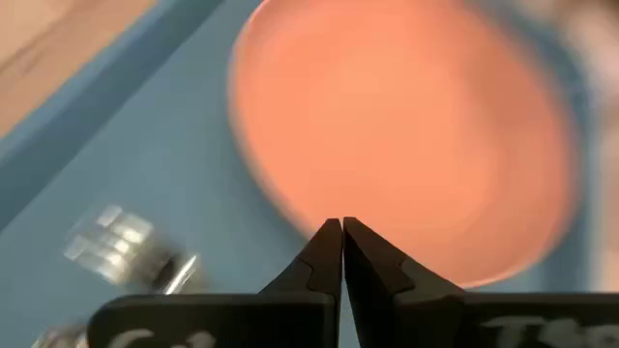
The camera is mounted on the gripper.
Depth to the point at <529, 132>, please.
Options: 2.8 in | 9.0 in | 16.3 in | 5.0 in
9.0 in
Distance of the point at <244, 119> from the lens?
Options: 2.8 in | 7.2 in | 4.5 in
7.2 in
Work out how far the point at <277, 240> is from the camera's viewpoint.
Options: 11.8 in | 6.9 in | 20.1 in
6.9 in
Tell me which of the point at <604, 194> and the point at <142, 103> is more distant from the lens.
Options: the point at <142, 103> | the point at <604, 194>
the point at <604, 194>
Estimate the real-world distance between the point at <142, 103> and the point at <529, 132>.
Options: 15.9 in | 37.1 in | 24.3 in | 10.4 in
10.4 in
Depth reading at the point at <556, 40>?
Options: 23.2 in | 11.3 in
11.3 in
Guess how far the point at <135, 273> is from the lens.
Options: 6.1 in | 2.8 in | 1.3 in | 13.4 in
6.1 in
